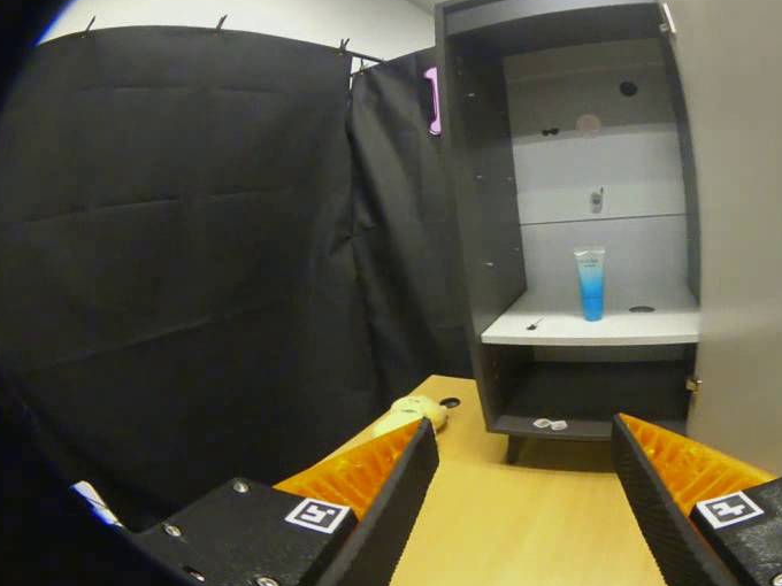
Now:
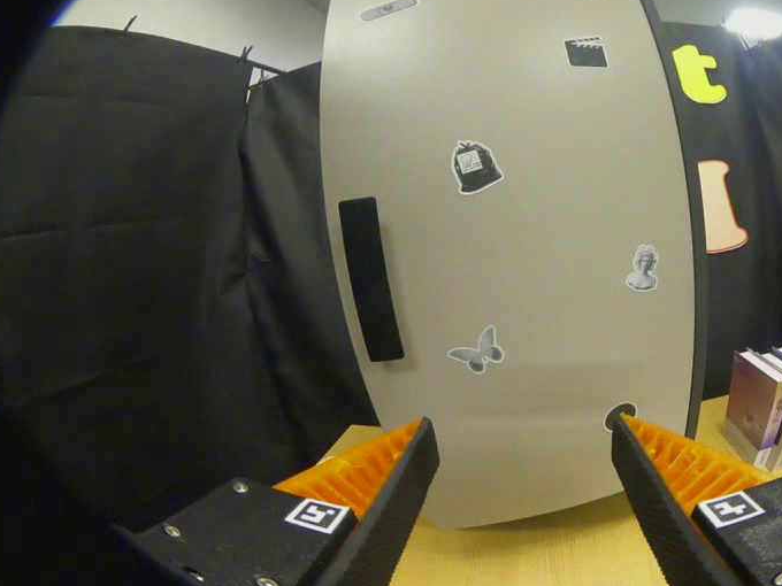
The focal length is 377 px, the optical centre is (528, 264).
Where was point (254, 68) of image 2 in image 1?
[354, 58]
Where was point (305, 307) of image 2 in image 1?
[405, 268]
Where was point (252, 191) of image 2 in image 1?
[360, 166]
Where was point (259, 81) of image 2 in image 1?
[360, 69]
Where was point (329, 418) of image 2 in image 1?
[411, 371]
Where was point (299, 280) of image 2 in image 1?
[402, 245]
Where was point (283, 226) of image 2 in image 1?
[389, 198]
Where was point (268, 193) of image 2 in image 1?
[375, 168]
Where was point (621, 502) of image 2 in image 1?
hidden
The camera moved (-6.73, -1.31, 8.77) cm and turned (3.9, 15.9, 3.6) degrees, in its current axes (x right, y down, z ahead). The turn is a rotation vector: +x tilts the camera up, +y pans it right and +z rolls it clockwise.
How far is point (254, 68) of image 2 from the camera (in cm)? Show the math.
In image 1: (354, 58)
Lens distortion: too large to triangulate
Depth ≈ 93.2 cm
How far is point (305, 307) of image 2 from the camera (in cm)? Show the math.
In image 1: (405, 268)
Lens distortion: too large to triangulate
Depth ≈ 91.7 cm
